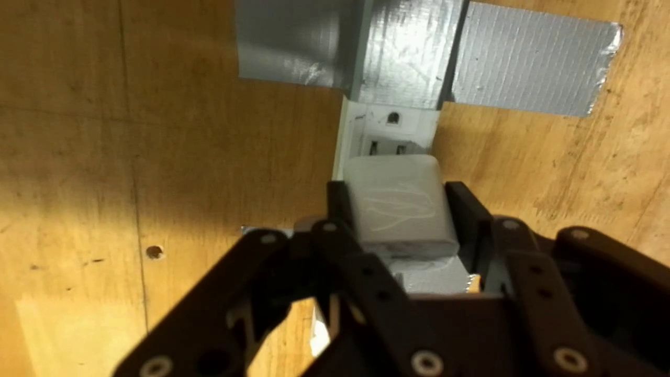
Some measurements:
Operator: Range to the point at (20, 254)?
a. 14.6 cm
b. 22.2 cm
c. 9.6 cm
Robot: b
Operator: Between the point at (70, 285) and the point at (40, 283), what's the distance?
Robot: 1.7 cm
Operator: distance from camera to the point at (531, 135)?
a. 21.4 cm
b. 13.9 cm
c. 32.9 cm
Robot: a
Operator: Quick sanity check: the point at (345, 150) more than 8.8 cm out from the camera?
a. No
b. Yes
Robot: b
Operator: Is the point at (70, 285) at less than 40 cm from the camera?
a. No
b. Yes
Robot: b
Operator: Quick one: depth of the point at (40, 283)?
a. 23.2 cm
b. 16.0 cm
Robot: a
